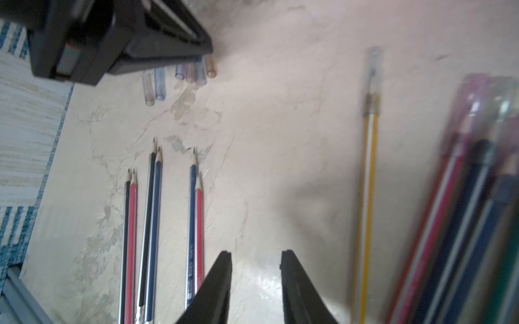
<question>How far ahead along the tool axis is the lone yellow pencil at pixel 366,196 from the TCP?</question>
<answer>0.035 metres</answer>
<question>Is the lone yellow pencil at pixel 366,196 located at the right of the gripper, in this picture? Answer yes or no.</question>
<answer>yes</answer>
